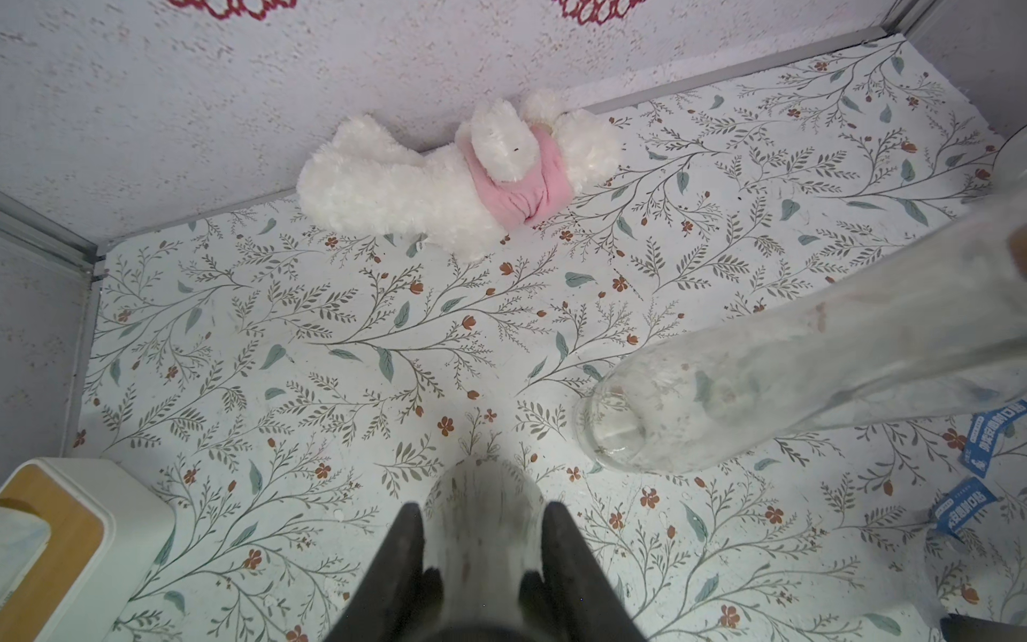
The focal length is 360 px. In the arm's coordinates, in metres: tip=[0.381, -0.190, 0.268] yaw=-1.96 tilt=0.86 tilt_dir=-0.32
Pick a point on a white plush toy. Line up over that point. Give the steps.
White plush toy: at (444, 183)
Spot straight below the gripper: (511, 487)
Gap right in the picture ≈ -0.052 m
Gap up in the picture ≈ 0.241 m
Picture right, in the arm's axes = (cos(yaw), sin(yaw)) = (cos(-1.96), sin(-1.96)) = (-0.379, -0.925)
Picture up, in the arm's axes = (-sin(yaw), cos(yaw)) = (0.925, -0.379)
Move = gap right · picture right + gap up · picture up = -0.052 · (-0.379, -0.925) + 0.241 · (0.925, -0.379) = (0.243, -0.043) m
Goal = tip + move = (0.381, -0.190) + (0.243, -0.043) = (0.624, -0.233) m
Length of the move = √(0.243² + (-0.043)²) = 0.247 m
Lined up before the move (within 0.02 m)? 0.247 ≥ 0.02, so no
